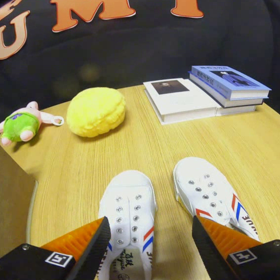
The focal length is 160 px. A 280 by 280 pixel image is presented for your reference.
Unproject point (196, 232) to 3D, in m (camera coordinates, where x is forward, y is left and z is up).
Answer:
(0.121, -0.052, -0.099)

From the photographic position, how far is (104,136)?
16.30 inches

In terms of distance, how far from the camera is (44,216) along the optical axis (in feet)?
0.80

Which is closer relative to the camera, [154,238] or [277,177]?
[154,238]

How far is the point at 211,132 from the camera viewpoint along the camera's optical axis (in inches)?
14.69

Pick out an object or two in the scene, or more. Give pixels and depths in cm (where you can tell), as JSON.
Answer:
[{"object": "light wooden table", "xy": [274, 158], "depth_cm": 27.4}, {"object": "blue-covered book", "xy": [230, 83], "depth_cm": 38.5}, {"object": "yellow plush ball", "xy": [96, 111], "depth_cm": 35.6}, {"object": "white canvas lace-up shoe", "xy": [128, 222]}]

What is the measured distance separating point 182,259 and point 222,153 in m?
0.25

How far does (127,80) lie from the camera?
701mm

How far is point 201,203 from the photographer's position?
0.19 metres

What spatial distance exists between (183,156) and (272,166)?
205 millimetres

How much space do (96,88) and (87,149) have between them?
0.670 feet

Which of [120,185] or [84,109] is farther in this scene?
[84,109]

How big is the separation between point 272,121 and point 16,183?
69.2cm

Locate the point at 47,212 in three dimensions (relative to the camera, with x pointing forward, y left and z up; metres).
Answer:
(0.251, 0.188, -0.158)

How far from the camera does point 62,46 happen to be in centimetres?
54.0

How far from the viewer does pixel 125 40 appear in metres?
0.56

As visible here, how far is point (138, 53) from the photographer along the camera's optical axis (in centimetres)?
61.4

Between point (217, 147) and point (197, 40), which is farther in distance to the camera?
point (197, 40)
